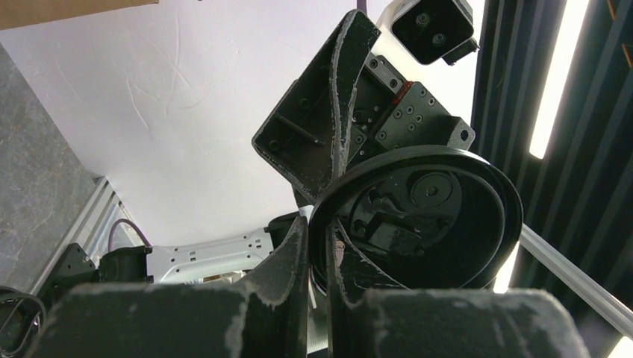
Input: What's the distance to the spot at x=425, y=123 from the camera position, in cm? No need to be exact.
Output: 23 cm
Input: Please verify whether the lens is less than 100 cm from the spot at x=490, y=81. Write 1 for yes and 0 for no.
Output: 0
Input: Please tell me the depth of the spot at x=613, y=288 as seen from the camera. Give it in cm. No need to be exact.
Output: 180 cm
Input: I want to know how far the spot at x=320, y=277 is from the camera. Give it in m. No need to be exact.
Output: 0.13 m
